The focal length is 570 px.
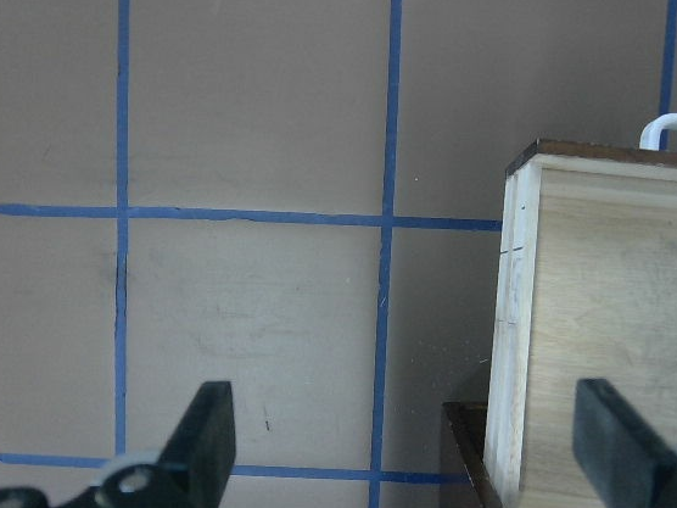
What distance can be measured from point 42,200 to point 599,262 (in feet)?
1.560

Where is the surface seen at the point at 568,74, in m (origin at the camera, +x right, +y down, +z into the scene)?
(0.202, -0.158, 0.492)

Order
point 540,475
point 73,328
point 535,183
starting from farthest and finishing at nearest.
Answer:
point 73,328, point 540,475, point 535,183

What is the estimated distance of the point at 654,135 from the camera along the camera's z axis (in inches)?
14.44

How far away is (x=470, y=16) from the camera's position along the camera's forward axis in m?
0.492

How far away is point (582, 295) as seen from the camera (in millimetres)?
398

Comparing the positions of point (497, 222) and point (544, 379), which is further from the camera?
point (497, 222)

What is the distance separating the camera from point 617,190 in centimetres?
38.7

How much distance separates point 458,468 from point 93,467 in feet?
1.129

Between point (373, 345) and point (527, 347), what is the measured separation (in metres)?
0.183

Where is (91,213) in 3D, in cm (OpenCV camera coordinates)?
(-22.3, -3.7, 52.5)

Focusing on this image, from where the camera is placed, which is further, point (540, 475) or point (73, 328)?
point (73, 328)

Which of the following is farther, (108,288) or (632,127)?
(108,288)

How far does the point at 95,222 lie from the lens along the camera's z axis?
1.723ft

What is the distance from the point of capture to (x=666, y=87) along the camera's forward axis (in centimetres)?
48.8

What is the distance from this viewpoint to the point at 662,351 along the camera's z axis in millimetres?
392

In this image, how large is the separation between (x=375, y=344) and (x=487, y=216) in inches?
6.06

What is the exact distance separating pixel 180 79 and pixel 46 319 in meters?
0.252

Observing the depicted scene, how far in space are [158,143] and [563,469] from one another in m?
0.422

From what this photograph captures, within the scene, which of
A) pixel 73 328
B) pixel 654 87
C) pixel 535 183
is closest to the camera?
pixel 535 183

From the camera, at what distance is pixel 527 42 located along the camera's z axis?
49.1 centimetres

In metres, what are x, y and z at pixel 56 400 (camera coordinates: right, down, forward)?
(-0.262, 0.136, 0.542)

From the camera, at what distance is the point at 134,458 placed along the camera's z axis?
54.3 cm
